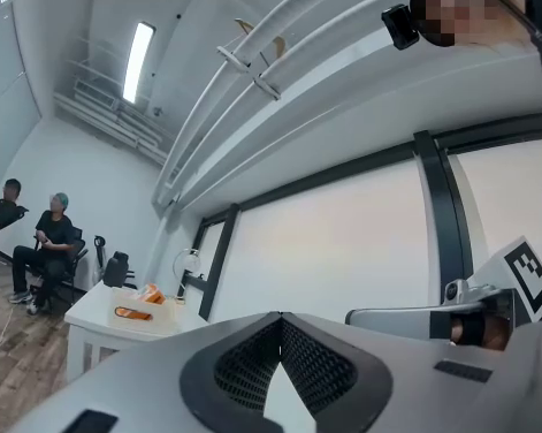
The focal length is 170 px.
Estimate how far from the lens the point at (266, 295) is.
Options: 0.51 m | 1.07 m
1.07 m

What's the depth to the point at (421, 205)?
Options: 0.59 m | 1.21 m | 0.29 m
0.59 m

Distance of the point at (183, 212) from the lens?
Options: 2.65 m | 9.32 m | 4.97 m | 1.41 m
2.65 m

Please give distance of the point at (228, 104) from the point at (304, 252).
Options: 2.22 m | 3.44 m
2.22 m

